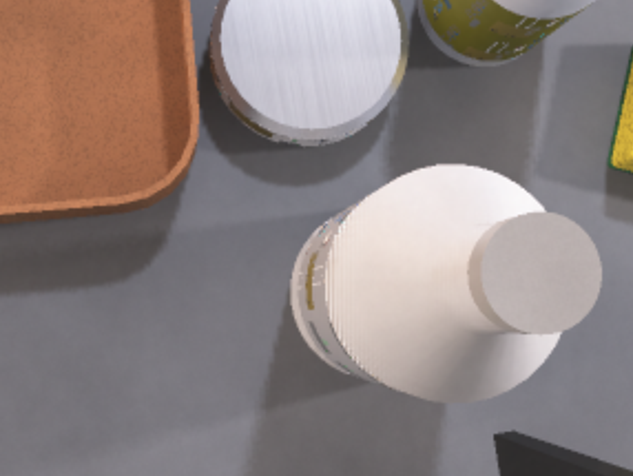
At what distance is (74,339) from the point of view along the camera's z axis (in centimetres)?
65.6

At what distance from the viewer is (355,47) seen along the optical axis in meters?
0.639

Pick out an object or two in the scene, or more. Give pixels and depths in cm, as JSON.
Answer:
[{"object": "can", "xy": [308, 45], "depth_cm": 63.7}]

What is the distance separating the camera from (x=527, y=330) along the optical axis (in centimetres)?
36.9

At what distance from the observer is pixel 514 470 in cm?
54.2

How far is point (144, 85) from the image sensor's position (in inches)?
26.05

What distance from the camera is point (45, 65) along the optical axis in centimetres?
65.8
